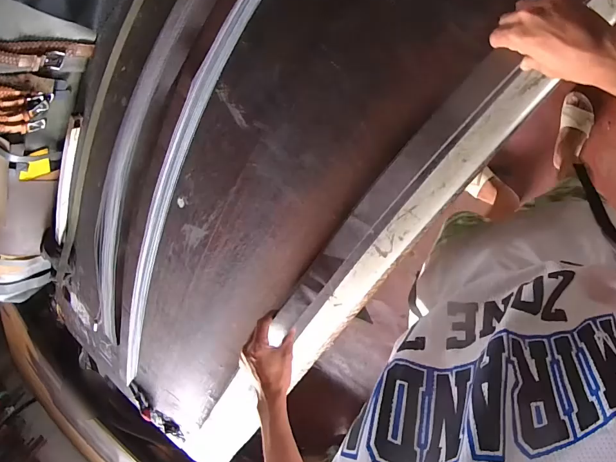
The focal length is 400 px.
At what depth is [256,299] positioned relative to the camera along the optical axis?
0.685 m

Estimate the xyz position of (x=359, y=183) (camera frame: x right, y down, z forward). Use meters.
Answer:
(0.070, -0.064, 0.538)

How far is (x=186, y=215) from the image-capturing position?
70.3 centimetres

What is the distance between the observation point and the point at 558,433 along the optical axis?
194 millimetres

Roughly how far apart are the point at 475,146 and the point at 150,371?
96.4 cm

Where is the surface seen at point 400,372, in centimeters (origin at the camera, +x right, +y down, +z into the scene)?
(7.3, 12.0, 31.4)

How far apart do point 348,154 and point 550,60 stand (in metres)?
0.304

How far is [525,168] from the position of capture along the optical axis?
115.8cm

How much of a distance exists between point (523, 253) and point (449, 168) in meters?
0.143

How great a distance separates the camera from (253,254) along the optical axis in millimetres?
658

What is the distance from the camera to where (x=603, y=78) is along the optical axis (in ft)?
0.756

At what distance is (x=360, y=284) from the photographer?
1.926ft

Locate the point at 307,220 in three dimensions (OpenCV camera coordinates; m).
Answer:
(-0.001, -0.016, 0.596)

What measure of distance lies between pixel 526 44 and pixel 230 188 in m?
0.486

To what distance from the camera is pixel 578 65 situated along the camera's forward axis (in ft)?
0.797

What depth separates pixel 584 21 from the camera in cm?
23.1
